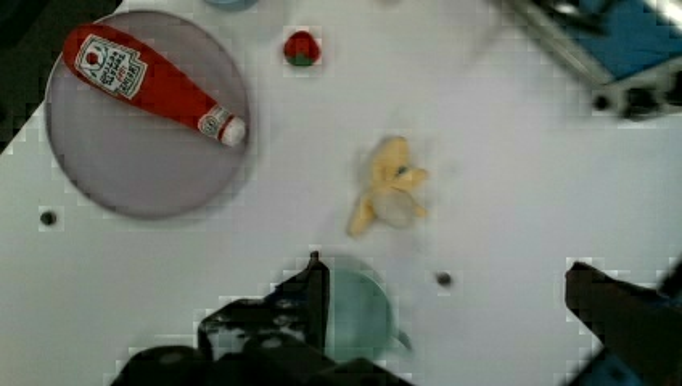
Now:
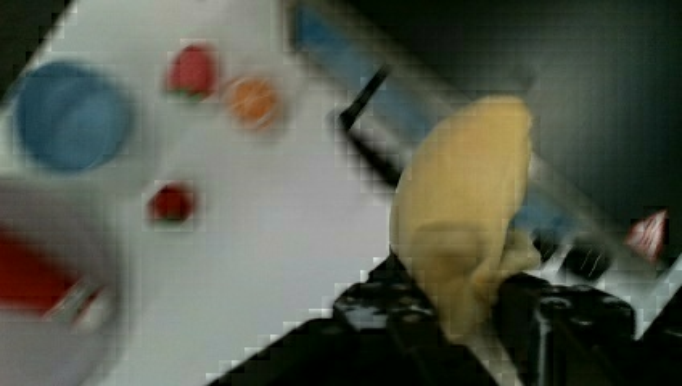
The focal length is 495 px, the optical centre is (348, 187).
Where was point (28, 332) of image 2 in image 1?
out of view
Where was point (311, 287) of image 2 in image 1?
out of view
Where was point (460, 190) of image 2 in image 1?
out of view
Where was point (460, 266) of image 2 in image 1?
out of view
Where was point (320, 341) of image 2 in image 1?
on the gripper
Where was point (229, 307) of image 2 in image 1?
out of view
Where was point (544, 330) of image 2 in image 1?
on the gripper
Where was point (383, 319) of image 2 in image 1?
on the gripper
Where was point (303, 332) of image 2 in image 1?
on the gripper
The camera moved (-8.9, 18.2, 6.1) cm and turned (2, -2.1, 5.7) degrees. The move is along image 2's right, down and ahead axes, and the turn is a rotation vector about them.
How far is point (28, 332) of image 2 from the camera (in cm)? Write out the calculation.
Same point in image 1: out of view, so can't triangulate
Estimated depth ≈ 52.4 cm
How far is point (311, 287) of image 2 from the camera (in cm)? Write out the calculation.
Same point in image 1: out of view, so can't triangulate
Estimated depth ≈ 53.2 cm
